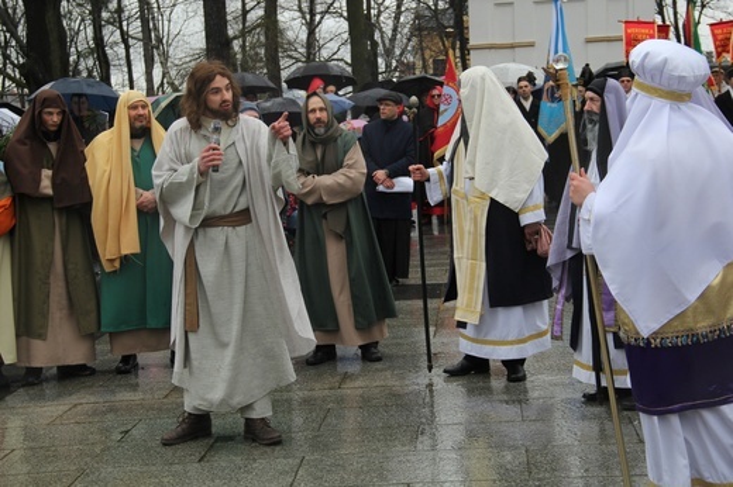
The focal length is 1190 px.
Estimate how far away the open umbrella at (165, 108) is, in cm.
954.7
